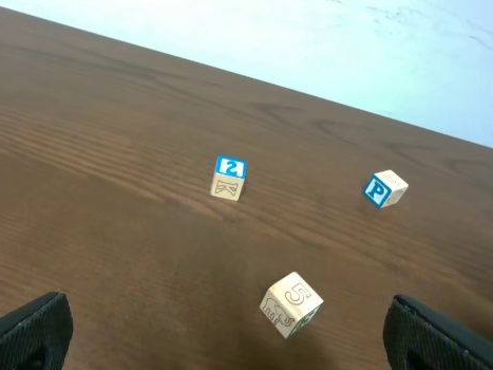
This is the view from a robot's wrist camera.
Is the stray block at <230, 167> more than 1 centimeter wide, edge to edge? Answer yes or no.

yes

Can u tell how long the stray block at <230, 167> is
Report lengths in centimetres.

approximately 4.0 centimeters

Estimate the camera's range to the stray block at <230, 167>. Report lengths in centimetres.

approximately 33.5 centimeters

